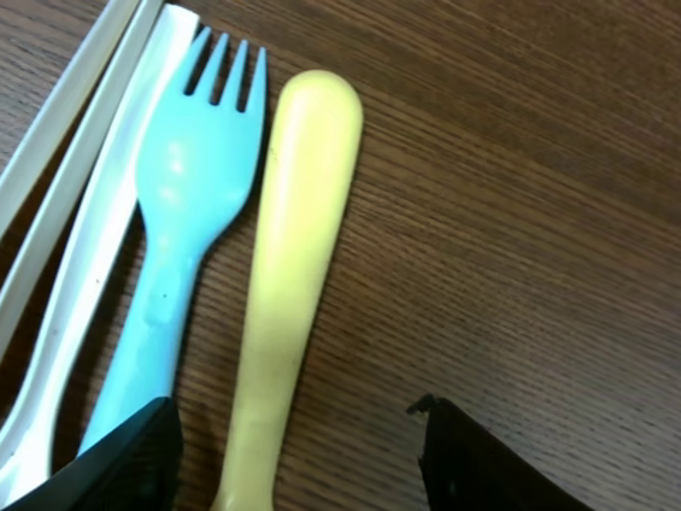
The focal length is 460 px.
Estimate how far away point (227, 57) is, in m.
0.117
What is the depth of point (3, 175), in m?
0.100
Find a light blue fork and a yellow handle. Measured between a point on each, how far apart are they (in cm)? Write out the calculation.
Light blue fork: at (185, 213), depth: about 10.5 cm
Yellow handle: at (292, 270), depth: about 11.0 cm
Gap across the image: about 2.8 cm
Depth gap = 11.0 - 10.5 = 0.5 cm
Straight-line distance = sqrt(gap across the image^2 + depth gap^2) = sqrt(2.8^2 + 0.5^2) = 2.8 cm
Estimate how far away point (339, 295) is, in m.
0.117
